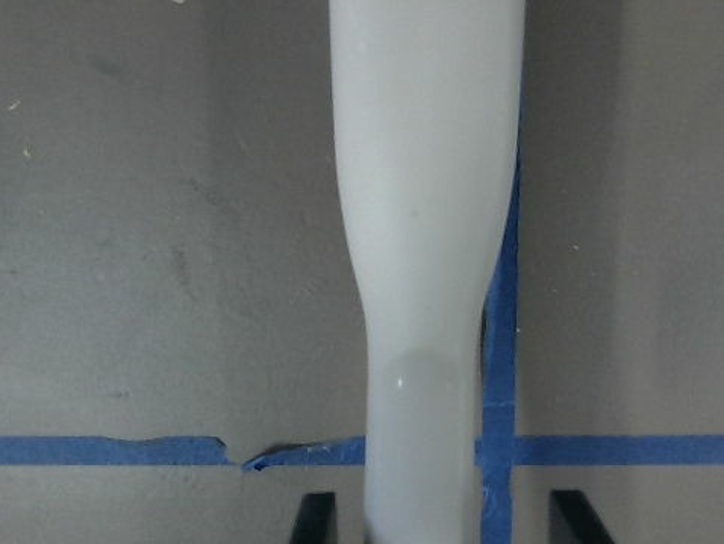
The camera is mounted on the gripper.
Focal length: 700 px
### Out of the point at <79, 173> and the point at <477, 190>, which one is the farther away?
the point at <79, 173>

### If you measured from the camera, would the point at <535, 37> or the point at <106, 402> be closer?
the point at <535, 37>

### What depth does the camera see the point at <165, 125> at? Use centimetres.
approx. 19.8 centimetres

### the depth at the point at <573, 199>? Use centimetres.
approx. 19.4 centimetres

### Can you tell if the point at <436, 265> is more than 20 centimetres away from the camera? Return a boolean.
false

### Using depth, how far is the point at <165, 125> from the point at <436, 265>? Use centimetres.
approx. 9.5 centimetres

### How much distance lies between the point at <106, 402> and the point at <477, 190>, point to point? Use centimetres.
approx. 14.0 centimetres

